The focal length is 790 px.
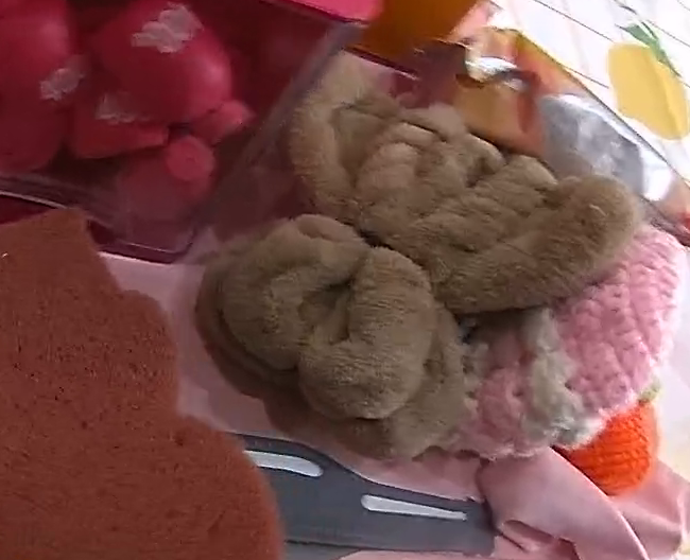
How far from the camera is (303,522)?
222 mm

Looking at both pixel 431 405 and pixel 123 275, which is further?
pixel 123 275

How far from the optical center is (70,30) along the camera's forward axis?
161 millimetres

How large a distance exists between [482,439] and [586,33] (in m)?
0.30

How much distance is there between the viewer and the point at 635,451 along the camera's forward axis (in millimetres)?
252

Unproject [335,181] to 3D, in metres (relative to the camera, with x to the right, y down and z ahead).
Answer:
(-0.002, -0.028, 0.225)

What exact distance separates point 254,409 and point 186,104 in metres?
0.09

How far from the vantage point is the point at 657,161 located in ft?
0.86

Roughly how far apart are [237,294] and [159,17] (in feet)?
0.25

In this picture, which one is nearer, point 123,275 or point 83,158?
point 83,158

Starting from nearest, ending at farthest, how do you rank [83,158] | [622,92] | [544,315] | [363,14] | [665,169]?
[363,14] → [83,158] → [544,315] → [665,169] → [622,92]

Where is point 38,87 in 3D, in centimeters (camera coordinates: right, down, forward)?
(-6.8, -4.6, 16.8)

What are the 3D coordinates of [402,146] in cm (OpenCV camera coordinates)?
(1.8, -4.0, 23.4)

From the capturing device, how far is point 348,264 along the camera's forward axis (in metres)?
0.21

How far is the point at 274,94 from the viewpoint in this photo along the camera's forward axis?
0.18m

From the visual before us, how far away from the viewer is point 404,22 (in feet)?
1.00

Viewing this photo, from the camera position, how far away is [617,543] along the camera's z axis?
0.809 ft

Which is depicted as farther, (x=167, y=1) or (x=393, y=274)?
(x=393, y=274)

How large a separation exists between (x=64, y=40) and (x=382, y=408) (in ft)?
0.38

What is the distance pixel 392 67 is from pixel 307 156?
122mm

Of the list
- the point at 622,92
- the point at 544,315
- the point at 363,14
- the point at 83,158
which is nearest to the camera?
the point at 363,14

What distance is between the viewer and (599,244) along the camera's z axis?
0.21 metres

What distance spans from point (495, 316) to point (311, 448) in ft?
0.22
